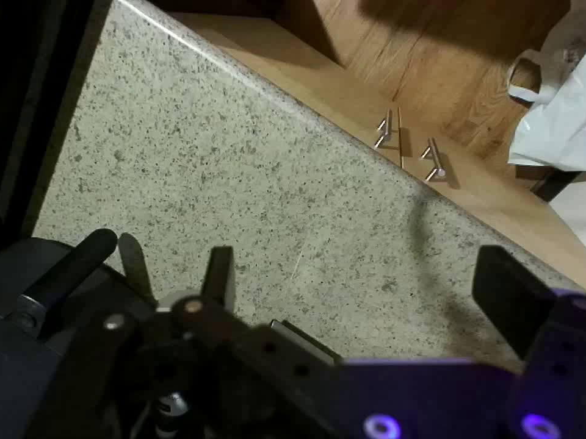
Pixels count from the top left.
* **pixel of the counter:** (222, 152)
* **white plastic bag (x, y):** (583, 115)
